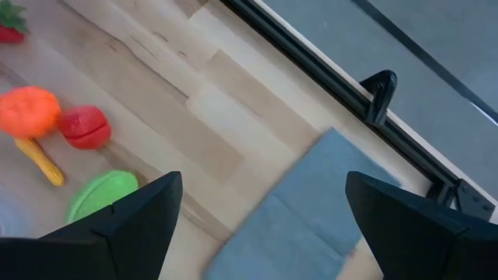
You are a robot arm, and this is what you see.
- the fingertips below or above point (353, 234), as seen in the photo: above
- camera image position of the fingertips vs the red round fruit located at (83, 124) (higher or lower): lower
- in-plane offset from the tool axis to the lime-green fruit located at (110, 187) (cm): 13.9 to the left / 6.8 down
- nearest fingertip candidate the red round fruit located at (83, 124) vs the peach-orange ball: red round fruit
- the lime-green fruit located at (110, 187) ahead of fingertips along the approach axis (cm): 10.7
